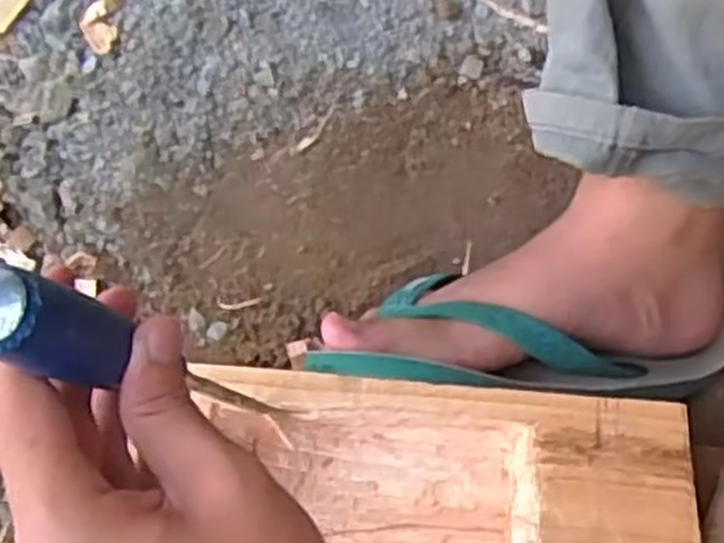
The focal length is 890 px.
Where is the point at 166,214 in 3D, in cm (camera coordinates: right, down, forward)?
(-12.6, -3.7, 58.0)

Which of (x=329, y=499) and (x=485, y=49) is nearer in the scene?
(x=329, y=499)

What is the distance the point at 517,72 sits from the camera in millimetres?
610

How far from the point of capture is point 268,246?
57.6cm

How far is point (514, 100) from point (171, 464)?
1.364ft

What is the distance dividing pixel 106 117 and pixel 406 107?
20.1 centimetres

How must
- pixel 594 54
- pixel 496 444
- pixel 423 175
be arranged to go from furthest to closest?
pixel 423 175
pixel 496 444
pixel 594 54

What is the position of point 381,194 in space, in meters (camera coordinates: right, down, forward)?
(0.013, -0.051, 0.588)

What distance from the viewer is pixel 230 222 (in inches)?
22.93

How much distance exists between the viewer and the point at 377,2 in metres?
0.617

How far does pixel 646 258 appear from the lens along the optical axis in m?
0.480

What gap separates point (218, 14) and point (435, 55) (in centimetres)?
15.3

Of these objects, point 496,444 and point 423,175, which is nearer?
point 496,444

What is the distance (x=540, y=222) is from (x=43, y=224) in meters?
0.323

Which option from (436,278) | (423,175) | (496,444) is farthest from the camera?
(423,175)

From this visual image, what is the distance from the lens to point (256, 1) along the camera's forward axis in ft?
2.005

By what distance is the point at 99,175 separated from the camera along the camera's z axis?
589mm

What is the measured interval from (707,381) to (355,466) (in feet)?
0.710

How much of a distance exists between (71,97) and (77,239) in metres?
0.100

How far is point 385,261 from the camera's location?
0.573m

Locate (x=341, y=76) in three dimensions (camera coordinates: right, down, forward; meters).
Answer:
(-0.014, -0.134, 0.604)

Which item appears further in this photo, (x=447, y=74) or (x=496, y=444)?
(x=447, y=74)

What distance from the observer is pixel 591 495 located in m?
0.408
